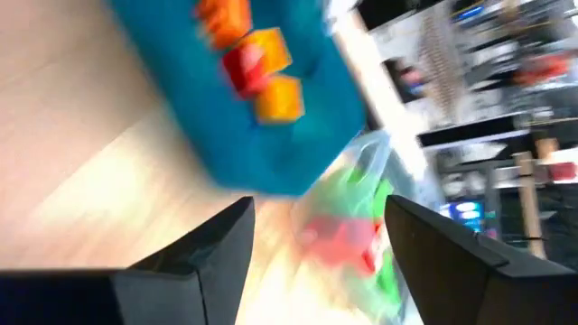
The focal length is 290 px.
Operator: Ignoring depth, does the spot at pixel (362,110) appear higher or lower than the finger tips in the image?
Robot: higher
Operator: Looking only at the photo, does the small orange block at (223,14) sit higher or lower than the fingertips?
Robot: higher
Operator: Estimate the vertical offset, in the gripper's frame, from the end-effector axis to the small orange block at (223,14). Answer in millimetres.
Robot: up: 79
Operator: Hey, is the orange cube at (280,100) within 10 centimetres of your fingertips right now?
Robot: nope
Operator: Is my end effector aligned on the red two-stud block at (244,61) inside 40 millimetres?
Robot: nope
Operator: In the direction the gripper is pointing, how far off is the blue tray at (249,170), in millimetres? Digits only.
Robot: 75
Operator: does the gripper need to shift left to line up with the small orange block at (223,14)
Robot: yep
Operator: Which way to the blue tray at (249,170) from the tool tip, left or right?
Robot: left
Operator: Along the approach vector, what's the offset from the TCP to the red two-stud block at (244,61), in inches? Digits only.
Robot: 4.9
